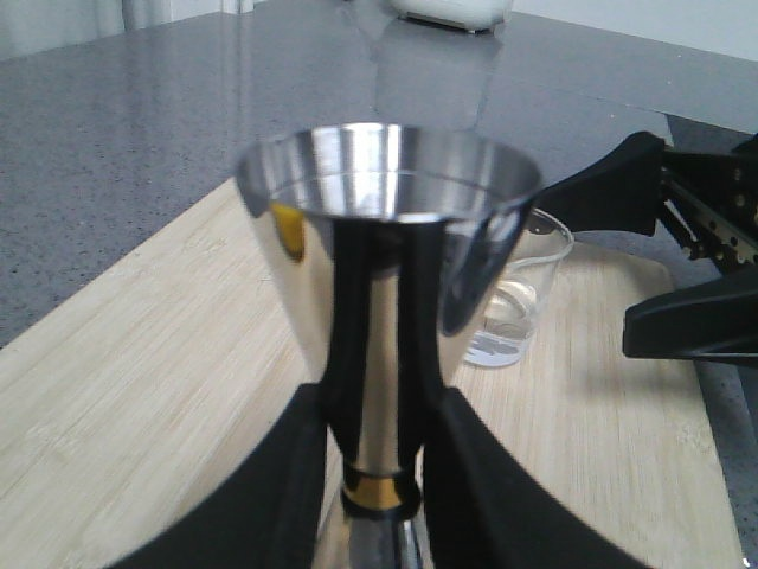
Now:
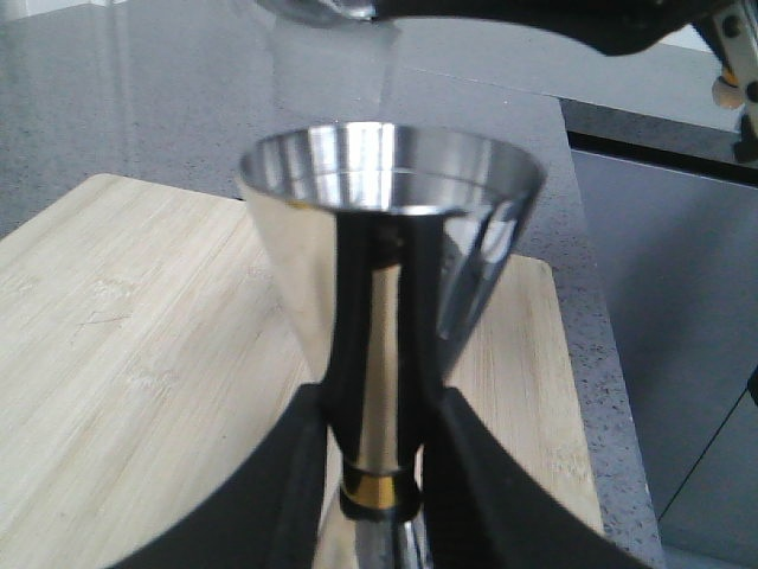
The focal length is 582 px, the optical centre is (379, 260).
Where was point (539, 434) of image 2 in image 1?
[665, 411]
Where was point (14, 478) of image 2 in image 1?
[227, 392]
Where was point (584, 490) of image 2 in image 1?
[709, 460]
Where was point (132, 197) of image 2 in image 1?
hidden
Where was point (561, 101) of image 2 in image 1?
[668, 117]
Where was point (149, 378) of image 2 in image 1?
hidden
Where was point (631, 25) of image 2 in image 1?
moved
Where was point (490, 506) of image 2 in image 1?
on the gripper
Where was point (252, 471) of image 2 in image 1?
on the gripper
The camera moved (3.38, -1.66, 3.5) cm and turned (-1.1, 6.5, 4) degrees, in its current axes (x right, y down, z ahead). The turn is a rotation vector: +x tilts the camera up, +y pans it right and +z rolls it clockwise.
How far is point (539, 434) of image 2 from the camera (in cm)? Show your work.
In image 1: (665, 411)
Lens distortion: small
With the camera's turn undone = (665, 411) rotated by (1.1, -6.5, -4) degrees = (595, 375)
Disparity in y = 375 - 434 = -59 px
Pixels from centre = 375 - 260 = 115 px
Depth = (focal length * move down - pixels from centre * move ahead) / disparity = (582 * (-1.66) - 115 * 3.5) / (-59) = (-966.12 - 402.5) / (-59) = -1368.62 / (-59) = 23.2 cm
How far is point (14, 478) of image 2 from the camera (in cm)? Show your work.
In image 1: (227, 392)
Lens distortion: small
With the camera's turn undone = (227, 392) rotated by (1.1, -6.5, -4) degrees = (165, 398)
Disparity in x = 165 - 14 = 151 px
Pixels from centre = 165 - 379 = -214 px
Depth = (focal length * move right - pixels from centre * move ahead) / disparity = (582 * 3.38 - (-214) * 3.5) / 151 = (1967.16 - (-749)) / 151 = 2716.16 / 151 = 18.0 cm
